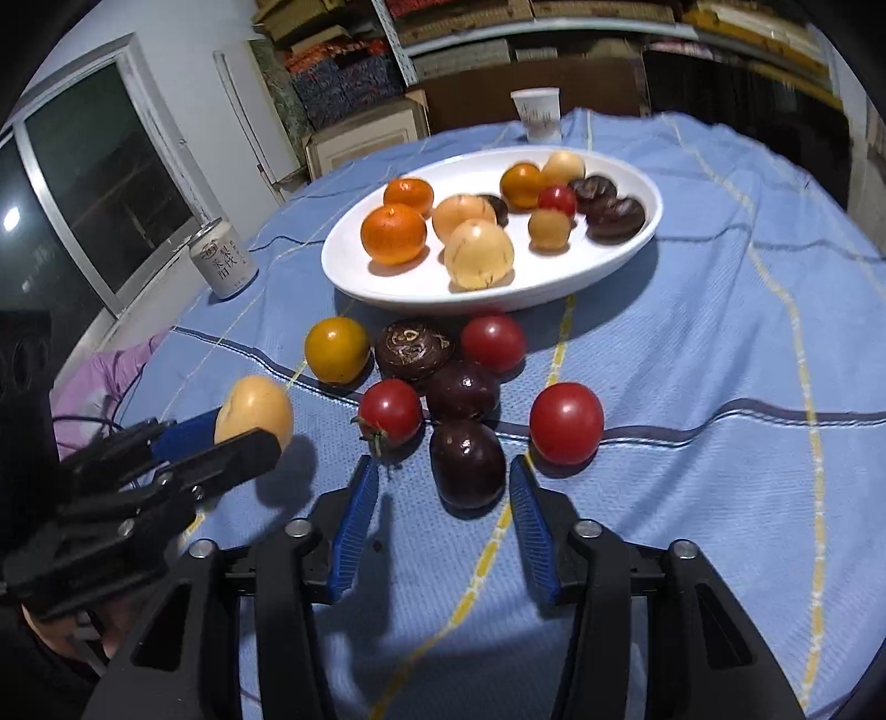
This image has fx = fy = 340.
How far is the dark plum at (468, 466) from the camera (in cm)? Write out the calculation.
Physical size ~ 2.7 cm
Edges: (431, 471), (506, 463)
Apparent size = sqrt((506 - 431)**2 + (471 - 463)**2) = 75 px
Depth = focal length * physical size / apparent size = 340 * 2.7 / 75 = 12.2 cm
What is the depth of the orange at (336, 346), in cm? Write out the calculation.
Physical size ~ 3.8 cm
Edges: (336, 315), (336, 386)
Apparent size = 386 - 315 = 71 px
Depth = focal length * physical size / apparent size = 340 * 3.8 / 71 = 18.2 cm
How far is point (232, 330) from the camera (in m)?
0.289
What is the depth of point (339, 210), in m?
0.413
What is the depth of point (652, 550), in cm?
6.9
